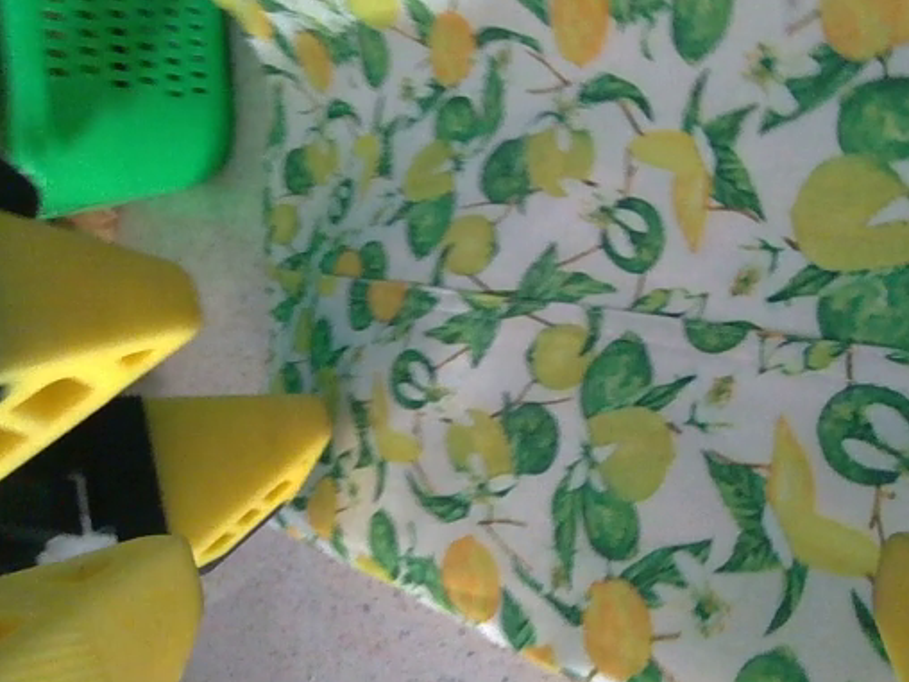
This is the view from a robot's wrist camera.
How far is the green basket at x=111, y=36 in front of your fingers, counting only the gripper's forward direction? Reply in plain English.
To be level with the green basket at x=111, y=36, the gripper must still advance 0.238 m.
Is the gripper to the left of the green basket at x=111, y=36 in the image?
No.
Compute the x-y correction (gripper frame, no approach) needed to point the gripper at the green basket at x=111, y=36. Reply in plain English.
The in-plane displacement from the gripper axis to the green basket at x=111, y=36 amounts to 0.173 m left and 0.047 m up.
